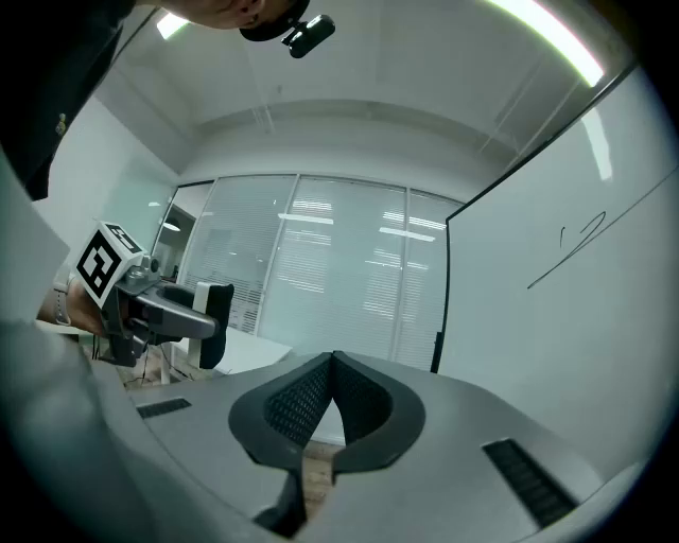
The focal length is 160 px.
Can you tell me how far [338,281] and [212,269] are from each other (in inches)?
46.84

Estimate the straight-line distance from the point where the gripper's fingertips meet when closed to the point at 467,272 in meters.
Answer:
0.68

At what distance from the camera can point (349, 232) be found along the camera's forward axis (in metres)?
1.26

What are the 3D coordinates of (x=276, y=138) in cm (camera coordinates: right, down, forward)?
(-73.3, -155.3, 148.2)

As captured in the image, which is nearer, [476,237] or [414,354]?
[476,237]

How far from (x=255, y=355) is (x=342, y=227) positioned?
113.2 cm

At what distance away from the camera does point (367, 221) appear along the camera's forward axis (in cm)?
126.3

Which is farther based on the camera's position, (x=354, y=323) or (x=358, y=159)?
(x=358, y=159)

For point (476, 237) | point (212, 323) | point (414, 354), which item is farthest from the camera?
point (414, 354)

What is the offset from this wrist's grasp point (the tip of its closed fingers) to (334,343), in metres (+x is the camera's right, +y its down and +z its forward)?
(-0.027, 0.488, 1.038)

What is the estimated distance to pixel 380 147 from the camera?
4.508ft

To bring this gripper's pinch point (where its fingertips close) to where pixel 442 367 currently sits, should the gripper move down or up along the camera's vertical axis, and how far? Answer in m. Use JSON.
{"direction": "down", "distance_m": 0.354}

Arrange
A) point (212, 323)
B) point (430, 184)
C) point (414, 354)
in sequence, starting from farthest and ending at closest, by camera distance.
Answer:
point (430, 184)
point (414, 354)
point (212, 323)

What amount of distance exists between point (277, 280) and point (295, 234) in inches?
15.75

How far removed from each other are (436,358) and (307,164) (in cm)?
179.6

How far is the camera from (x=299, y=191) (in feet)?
4.37

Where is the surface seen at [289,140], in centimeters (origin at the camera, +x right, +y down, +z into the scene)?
(-56.2, -146.8, 146.0)

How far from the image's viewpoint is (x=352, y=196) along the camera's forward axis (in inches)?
51.16

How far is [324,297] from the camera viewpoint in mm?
1196

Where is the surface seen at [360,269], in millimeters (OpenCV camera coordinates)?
(160, -10, 1212)

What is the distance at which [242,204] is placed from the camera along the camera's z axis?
4.433ft

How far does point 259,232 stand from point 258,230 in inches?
0.97

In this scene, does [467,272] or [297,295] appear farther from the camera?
[297,295]

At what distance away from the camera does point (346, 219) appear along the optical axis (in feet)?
4.18

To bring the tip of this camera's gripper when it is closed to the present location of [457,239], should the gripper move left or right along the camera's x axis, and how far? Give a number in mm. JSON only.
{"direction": "right", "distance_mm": 539}

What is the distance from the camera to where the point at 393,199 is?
1279mm

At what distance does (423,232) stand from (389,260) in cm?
39.2
